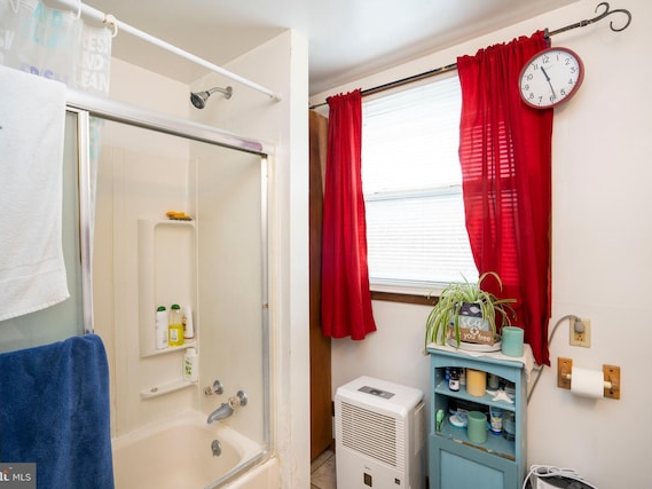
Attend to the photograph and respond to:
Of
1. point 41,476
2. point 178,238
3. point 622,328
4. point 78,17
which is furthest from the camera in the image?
point 178,238

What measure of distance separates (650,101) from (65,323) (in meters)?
2.15

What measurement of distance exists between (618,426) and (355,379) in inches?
45.6

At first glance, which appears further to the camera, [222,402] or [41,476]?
[222,402]

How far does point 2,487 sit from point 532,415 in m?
1.76

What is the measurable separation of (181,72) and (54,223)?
1.44m

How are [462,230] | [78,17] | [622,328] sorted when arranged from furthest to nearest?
[462,230], [622,328], [78,17]

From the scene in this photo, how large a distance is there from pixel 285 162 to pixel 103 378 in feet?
3.59

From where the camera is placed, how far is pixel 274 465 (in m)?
1.46

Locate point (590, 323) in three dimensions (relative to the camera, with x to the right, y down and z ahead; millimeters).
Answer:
(1109, 331, 1290)

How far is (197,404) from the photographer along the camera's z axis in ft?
6.31

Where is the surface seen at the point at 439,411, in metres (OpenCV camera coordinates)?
(0.53, 0.78, 1.43)

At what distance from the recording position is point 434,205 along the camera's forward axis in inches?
66.3

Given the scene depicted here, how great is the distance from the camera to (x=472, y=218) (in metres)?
1.48

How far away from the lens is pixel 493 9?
136cm

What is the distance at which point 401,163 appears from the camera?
5.83 feet

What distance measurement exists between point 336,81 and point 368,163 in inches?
23.5

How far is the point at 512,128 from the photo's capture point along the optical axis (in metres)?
1.37

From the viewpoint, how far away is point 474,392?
4.34 ft

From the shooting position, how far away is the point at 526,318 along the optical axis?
1370 millimetres

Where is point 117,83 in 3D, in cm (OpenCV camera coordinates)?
(-117, -91, 170)

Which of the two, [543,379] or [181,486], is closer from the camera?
[543,379]

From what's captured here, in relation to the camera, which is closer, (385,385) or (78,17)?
(78,17)
